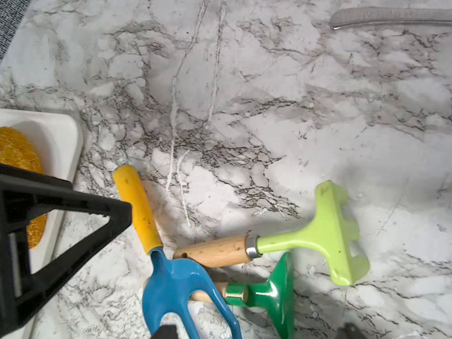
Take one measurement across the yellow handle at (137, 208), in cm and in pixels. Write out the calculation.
Actual span ≈ 9.5 cm
Edges: (121, 165), (153, 248)
Span in the image = √((153 − 121)² + (248 − 165)²) = 89 px
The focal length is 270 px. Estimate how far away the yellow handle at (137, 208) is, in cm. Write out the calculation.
Distance from the camera = focal length × actual span / span in the image = 270 × 9.5 / 89 = 28.8 cm
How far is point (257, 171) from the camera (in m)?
0.272
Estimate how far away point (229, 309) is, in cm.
23.5
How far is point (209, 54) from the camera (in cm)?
31.9
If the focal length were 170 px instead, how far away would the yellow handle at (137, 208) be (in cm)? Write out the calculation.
Distance from the camera = focal length × actual span / span in the image = 170 × 9.5 / 89 = 18.1 cm
